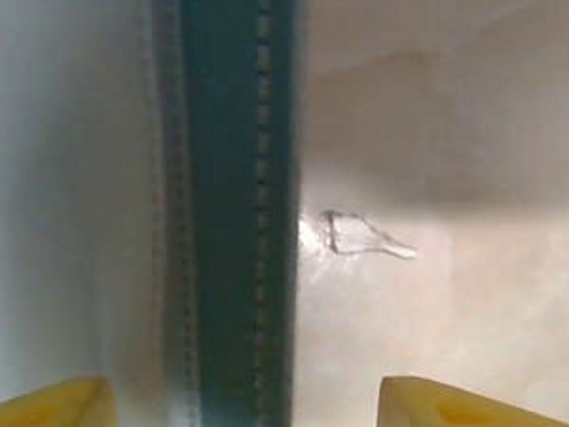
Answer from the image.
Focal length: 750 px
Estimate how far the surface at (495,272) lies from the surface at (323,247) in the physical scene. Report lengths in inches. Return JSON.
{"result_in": 1.2}

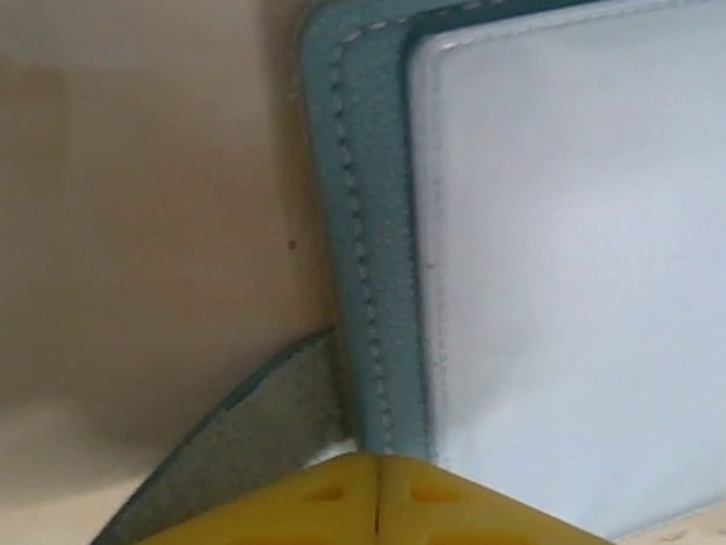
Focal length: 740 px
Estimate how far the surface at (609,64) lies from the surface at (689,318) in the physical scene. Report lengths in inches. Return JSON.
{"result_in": 1.6}

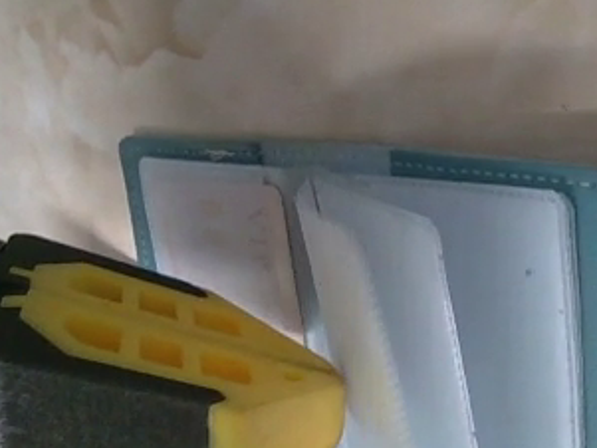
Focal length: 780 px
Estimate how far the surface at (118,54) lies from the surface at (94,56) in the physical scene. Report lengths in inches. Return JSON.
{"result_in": 0.5}

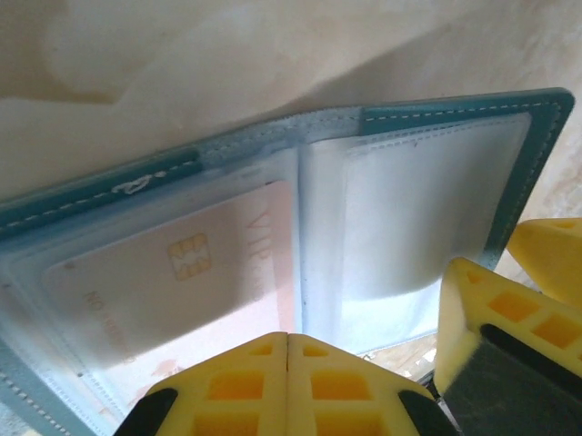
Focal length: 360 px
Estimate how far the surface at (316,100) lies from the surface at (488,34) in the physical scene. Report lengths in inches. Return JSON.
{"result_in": 2.7}

